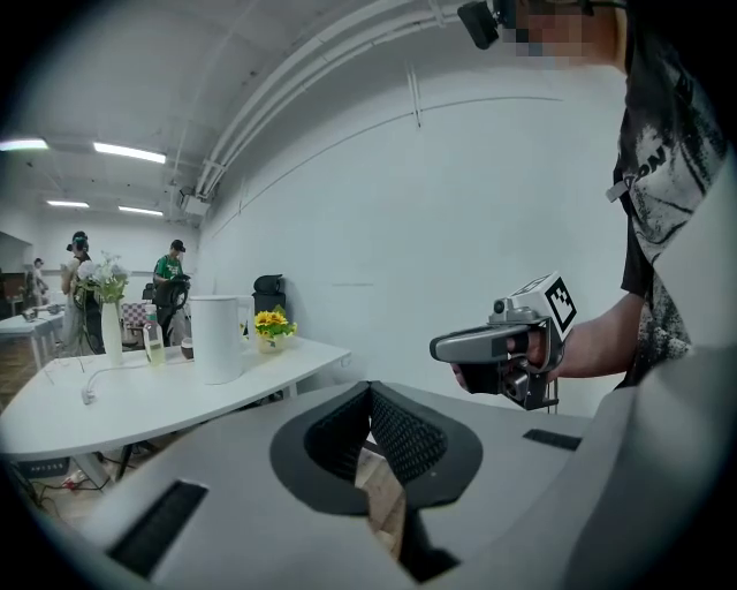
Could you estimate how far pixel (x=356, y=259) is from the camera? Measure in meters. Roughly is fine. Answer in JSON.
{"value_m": 1.00}

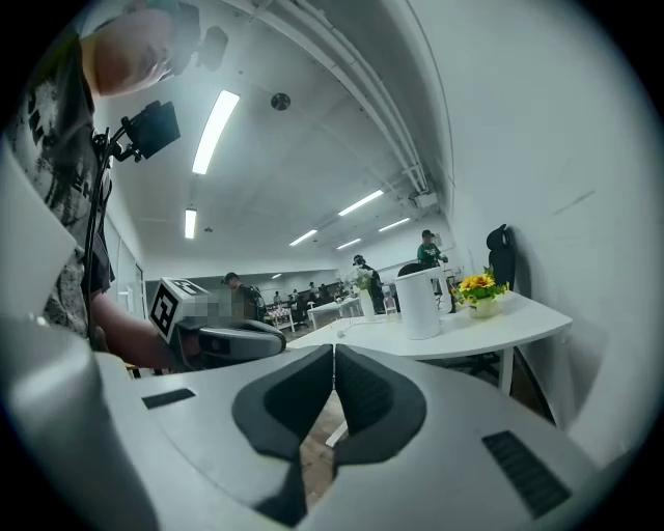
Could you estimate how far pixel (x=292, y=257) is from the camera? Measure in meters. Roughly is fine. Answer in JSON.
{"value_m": 5.81}

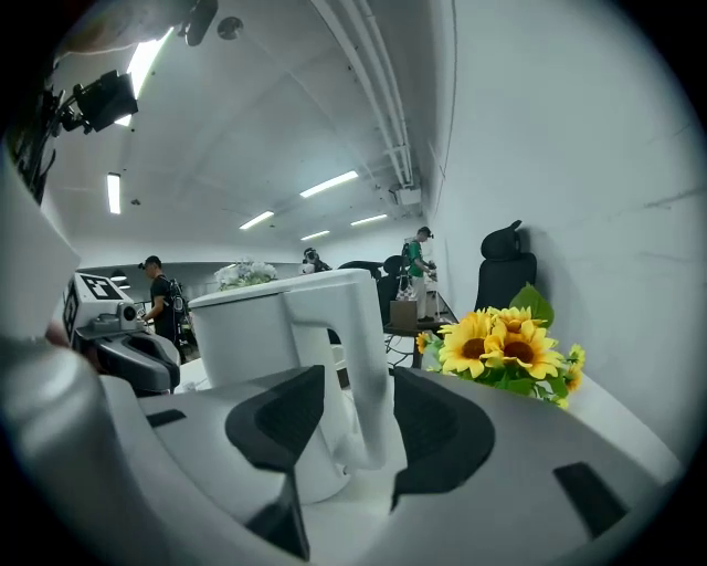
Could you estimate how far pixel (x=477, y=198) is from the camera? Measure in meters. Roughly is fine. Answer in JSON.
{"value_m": 1.04}

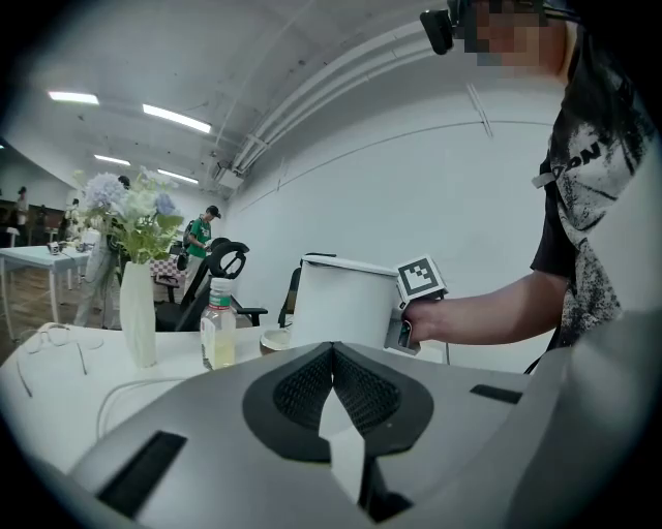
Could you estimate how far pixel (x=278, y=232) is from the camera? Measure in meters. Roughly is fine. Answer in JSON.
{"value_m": 2.00}

